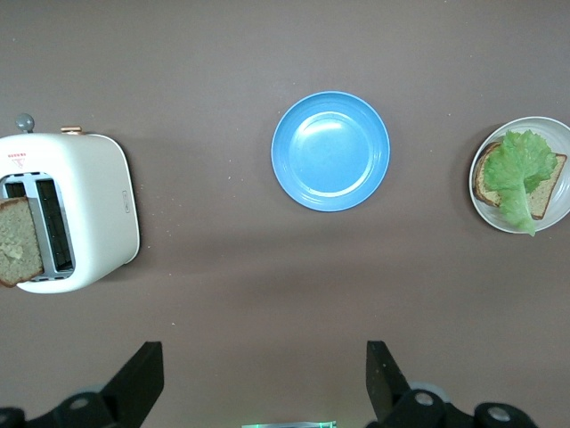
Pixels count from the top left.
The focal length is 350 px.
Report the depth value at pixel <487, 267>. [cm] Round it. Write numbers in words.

Sixty-three centimetres

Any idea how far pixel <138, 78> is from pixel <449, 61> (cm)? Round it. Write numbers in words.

Fifty-two centimetres

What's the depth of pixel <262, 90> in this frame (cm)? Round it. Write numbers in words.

Fifty-eight centimetres

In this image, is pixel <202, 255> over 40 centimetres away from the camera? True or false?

True

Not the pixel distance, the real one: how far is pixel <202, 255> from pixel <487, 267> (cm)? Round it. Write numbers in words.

Fifty-three centimetres

